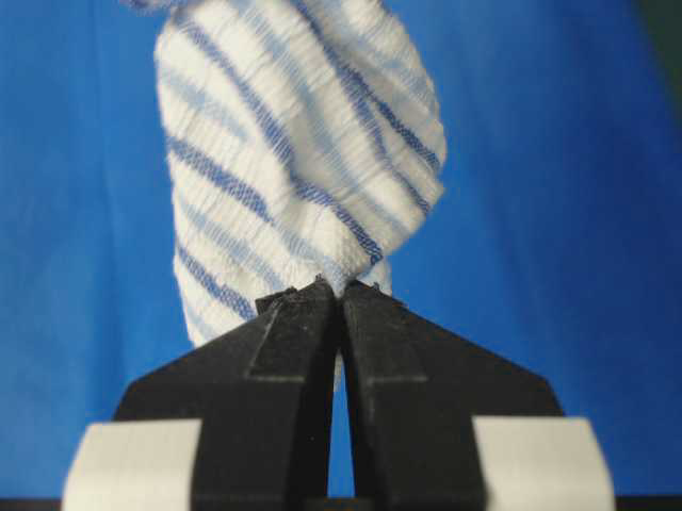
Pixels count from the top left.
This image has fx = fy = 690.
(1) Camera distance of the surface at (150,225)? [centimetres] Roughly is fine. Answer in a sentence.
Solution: The surface at (150,225) lies at roughly 48cm from the camera.
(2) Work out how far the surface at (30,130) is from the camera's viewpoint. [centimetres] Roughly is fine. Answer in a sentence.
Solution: The surface at (30,130) lies at roughly 50cm from the camera.
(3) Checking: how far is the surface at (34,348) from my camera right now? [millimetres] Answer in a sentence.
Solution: The surface at (34,348) lies at roughly 445mm from the camera.
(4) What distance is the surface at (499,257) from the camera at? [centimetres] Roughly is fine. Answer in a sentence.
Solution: The surface at (499,257) lies at roughly 49cm from the camera.
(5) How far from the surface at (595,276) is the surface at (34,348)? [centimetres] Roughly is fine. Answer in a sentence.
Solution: The estimated distance from the surface at (595,276) to the surface at (34,348) is 38cm.
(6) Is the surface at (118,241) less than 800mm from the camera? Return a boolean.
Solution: True
